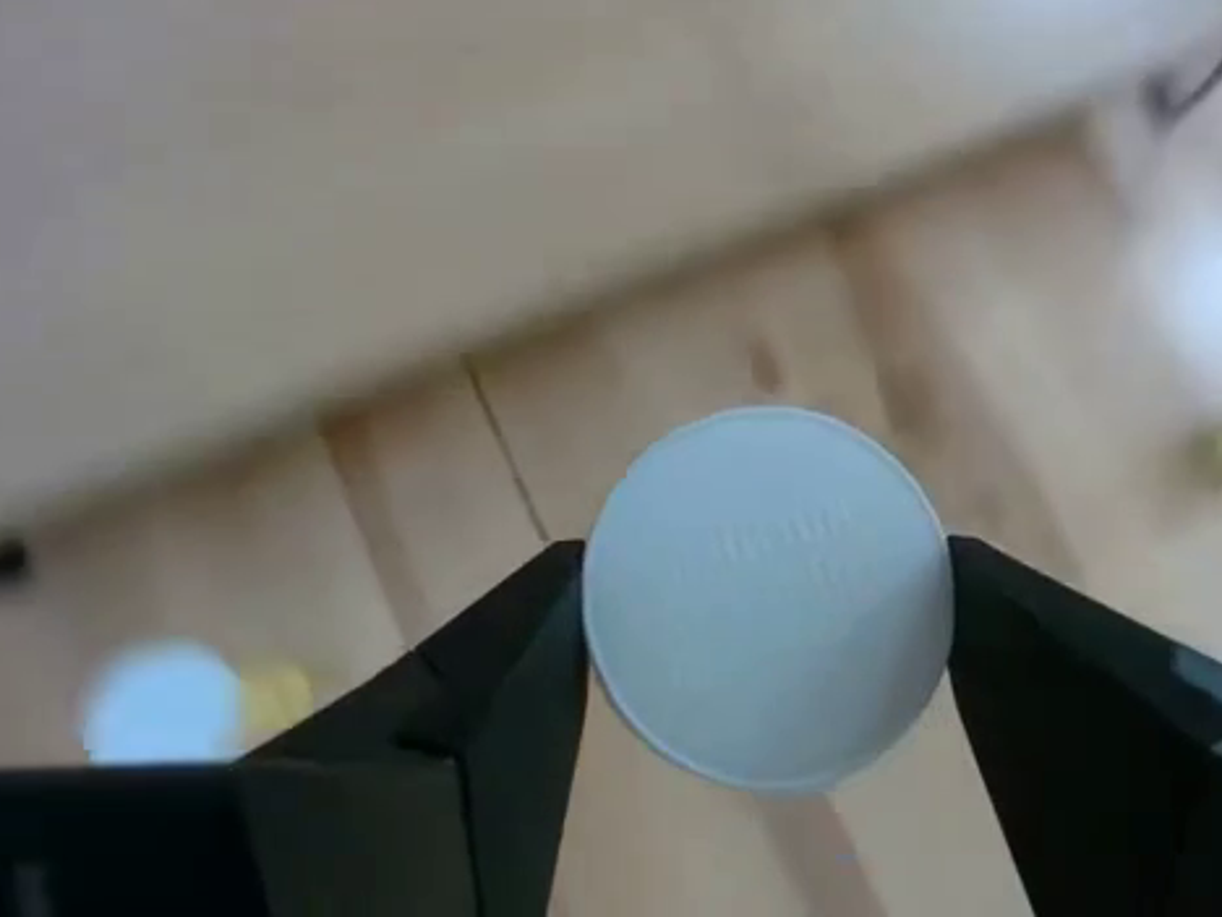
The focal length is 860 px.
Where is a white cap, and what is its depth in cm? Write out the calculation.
Location: (766, 563)
Edges: (767, 408), (767, 790)
Span in pixels = 790 - 408 = 382 px
Actual span: about 4.4 cm
Distance from the camera = focal length * actual span / span in pixels = 860 * 4.4 / 382 = 9.9 cm
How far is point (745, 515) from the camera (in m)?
0.101
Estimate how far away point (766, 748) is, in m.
0.097
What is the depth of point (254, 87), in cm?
21.5
